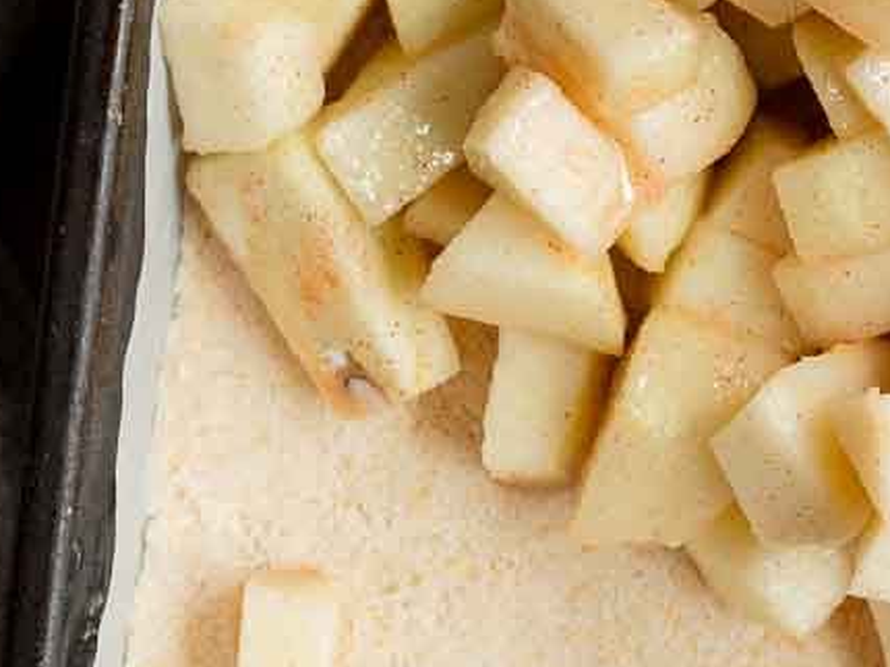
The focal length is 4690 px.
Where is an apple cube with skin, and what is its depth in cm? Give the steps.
Location: (321, 274)
Edge pixels: (222, 156), (419, 398)
Size in pixels = sqrt((419 - 222)^2 + (398 - 156)^2) = 312 px
Real size: about 3.9 cm
Distance = focal length * real size / size in pixels = 4690 * 3.9 / 312 = 58.6 cm
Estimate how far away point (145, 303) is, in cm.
58.0
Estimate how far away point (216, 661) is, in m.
0.58
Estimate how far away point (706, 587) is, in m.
0.58
